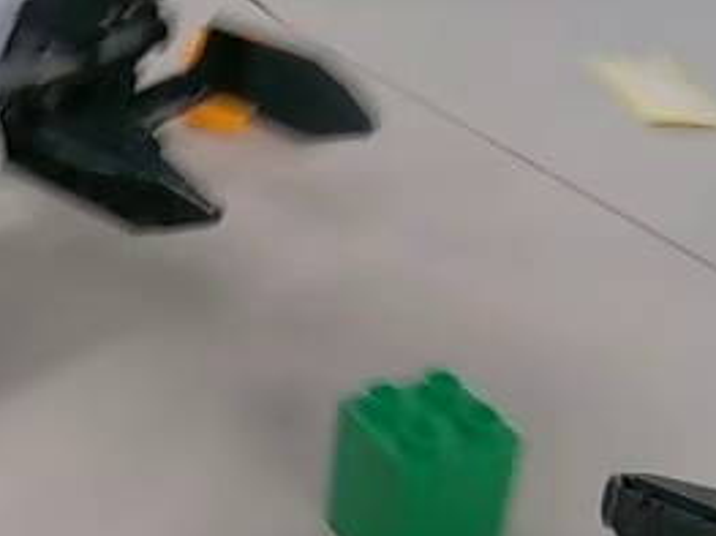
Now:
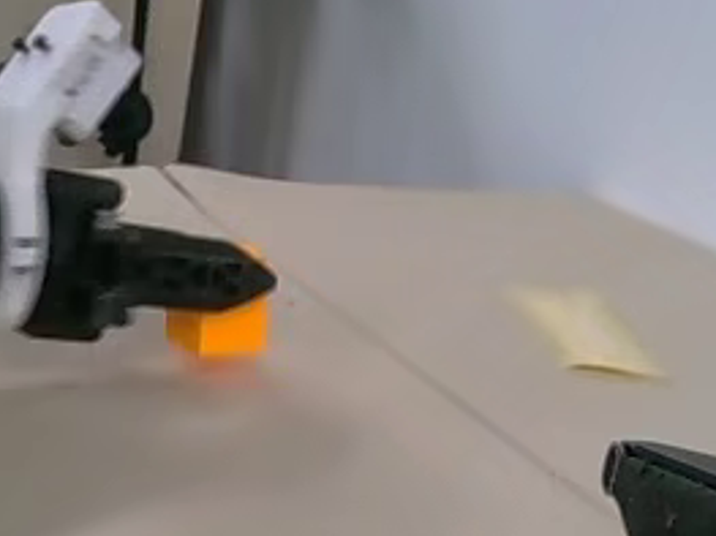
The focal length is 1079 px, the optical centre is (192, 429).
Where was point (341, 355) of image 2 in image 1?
[424, 137]
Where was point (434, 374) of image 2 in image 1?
[512, 145]
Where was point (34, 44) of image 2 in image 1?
moved
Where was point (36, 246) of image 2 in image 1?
moved
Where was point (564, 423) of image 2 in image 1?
[643, 175]
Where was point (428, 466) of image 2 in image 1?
[509, 224]
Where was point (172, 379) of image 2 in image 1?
[271, 173]
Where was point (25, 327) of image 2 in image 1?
moved
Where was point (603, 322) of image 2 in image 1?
[679, 81]
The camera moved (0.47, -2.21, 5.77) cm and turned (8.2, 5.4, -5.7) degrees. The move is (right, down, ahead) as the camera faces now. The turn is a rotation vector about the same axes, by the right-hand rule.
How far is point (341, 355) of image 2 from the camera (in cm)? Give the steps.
Same point in image 1: (424, 137)
Lens distortion: small
With the camera's turn undone = (424, 137) rotated by (-8.2, -5.4, 5.7) degrees = (334, 319)
Parallax in y = 319 − 355 = -36 px
Pixels from centre = 319 − 429 = -110 px
Depth = (focal length × move down − pixels from centre × move ahead) ÷ parallax = (1079 × (-2.21) − (-110) × 5.77) ÷ (-36) = (-2384.59 − (-634.7)) ÷ (-36) = -1749.89 ÷ (-36) = 48.6 cm
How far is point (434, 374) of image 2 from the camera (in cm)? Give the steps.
Same point in image 1: (512, 145)
Lens distortion: small
With the camera's turn undone = (512, 145) rotated by (-8.2, -5.4, 5.7) degrees = (415, 336)
Parallax in y = 336 − 374 = -38 px
Pixels from centre = 336 − 429 = -93 px
Depth = (focal length × move down − pixels from centre × move ahead) ÷ parallax = (1079 × (-2.21) − (-93) × 5.77) ÷ (-38) = (-2384.59 − (-536.61)) ÷ (-38) = -1847.98 ÷ (-38) = 48.6 cm
